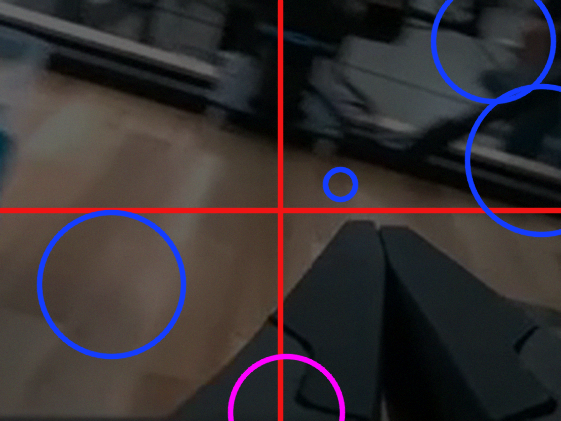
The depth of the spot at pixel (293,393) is 2.5 in.
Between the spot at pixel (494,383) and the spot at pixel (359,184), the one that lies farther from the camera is the spot at pixel (359,184).
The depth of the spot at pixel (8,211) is 19.9 in.
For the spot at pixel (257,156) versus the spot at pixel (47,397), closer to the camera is the spot at pixel (47,397).
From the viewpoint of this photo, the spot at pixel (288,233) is 23.5 in away.
